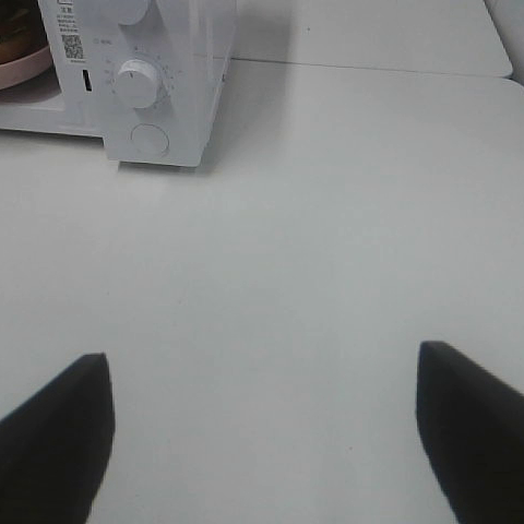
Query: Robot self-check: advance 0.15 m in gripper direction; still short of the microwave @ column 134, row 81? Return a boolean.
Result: true
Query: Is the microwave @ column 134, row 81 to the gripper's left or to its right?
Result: left
